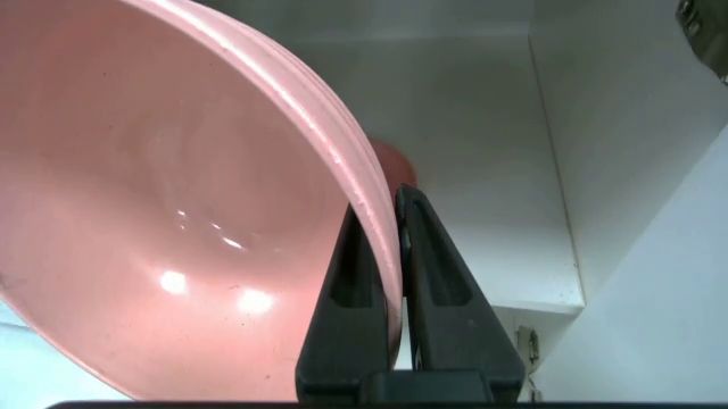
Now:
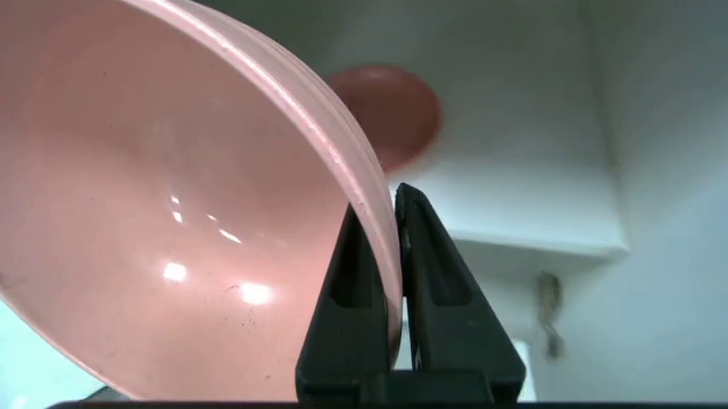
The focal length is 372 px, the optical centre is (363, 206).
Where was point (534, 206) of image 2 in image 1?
[501, 266]
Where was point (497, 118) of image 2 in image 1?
[467, 185]
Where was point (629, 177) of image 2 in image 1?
[583, 240]
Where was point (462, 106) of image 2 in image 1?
[435, 174]
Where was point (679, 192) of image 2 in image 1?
[620, 256]
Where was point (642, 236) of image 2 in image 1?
[597, 295]
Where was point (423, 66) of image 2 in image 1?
[401, 137]
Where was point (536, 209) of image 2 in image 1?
[503, 270]
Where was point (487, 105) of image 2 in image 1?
[458, 173]
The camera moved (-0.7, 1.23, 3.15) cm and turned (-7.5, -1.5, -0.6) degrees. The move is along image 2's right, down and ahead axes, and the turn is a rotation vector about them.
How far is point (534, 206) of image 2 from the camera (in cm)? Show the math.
Same point in image 1: (501, 266)
Lens distortion: small
Corrected for the turn = (501, 266) rotated by (7.5, 1.5, 0.6) degrees = (510, 219)
Disparity in x = 510 - 534 = -24 px
Pixels from centre = 510 - 363 = 147 px
Depth = (focal length × move right - pixels from centre × move ahead) / disparity = (372 × (-0.7) - 147 × 3.15) / (-24) = (-260.4 - 463.05) / (-24) = -723.45 / (-24) = 30.1 cm
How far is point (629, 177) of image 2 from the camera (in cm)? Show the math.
Same point in image 1: (583, 240)
Lens distortion: small
Corrected for the turn = (583, 240) rotated by (7.5, 1.5, 0.6) degrees = (595, 194)
Disparity in x = 595 - 629 = -34 px
Pixels from centre = 595 - 363 = 232 px
Depth = (focal length × move right - pixels from centre × move ahead) / disparity = (372 × (-0.7) - 232 × 3.15) / (-34) = (-260.4 - 730.8) / (-34) = -991.2 / (-34) = 29.2 cm
